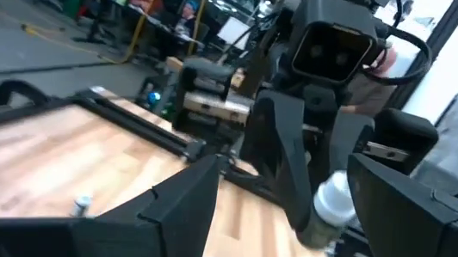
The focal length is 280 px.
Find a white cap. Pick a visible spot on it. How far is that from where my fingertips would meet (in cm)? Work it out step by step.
Where the fingertips would meet: at (286, 168), depth ≈ 11.0 cm
White cap: at (333, 204), depth ≈ 12.0 cm
Ahead = object depth − fingertip depth = 12.0 − 11.0 = 1.0 cm
Right of the fingertips ≈ 2.1 cm
Down from the fingertips ≈ 1.7 cm
Straight-line distance = √(ahead² + right² + down²) = √(1.0² + 2.1² + 1.7²) = 2.9 cm
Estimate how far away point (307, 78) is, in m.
0.20
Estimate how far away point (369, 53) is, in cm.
18.5
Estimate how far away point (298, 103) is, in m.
0.18
